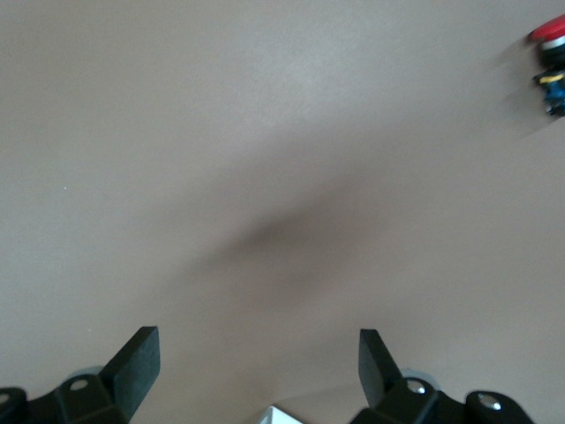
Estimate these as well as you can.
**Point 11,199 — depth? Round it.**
35 centimetres

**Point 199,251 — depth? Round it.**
36 centimetres

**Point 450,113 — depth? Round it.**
31 centimetres

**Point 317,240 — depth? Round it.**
35 centimetres

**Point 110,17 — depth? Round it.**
30 centimetres

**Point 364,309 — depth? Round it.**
37 centimetres

